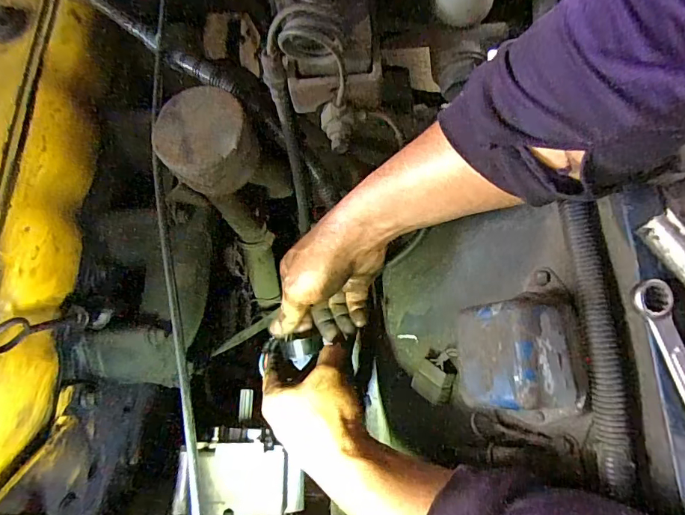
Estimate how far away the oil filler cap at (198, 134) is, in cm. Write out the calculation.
Edge pixels: (207, 85), (207, 196)
True span ≈ 9.7 cm
Apparent span = 196 - 85 = 111 px
Focal length ≈ 450 px
Distance from the camera = focal length · true span / apparent span = 450 · 9.7 / 111 = 39.3 cm
